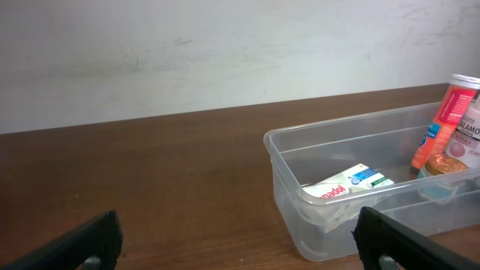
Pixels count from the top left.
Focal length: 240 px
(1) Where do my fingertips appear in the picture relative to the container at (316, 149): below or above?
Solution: The fingertips appear below the container at (316, 149) in the picture.
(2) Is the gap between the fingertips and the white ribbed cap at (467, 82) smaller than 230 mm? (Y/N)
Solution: N
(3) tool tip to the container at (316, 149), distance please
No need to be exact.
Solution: 249 mm in a straight line.
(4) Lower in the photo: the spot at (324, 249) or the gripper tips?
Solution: In the photo, the spot at (324, 249) appears lower than the gripper tips.
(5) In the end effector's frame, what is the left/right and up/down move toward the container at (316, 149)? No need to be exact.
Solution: You'd move 100 mm right and 87 mm down.
